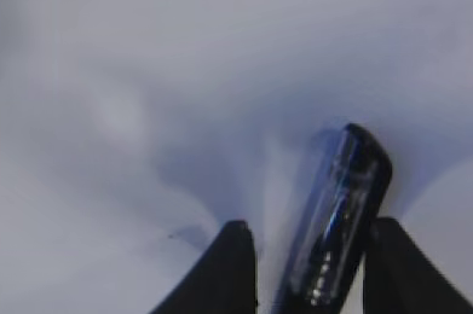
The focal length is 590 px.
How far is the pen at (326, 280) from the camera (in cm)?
12.4
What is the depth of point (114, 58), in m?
0.118
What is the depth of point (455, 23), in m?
0.123
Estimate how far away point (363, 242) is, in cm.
12.4
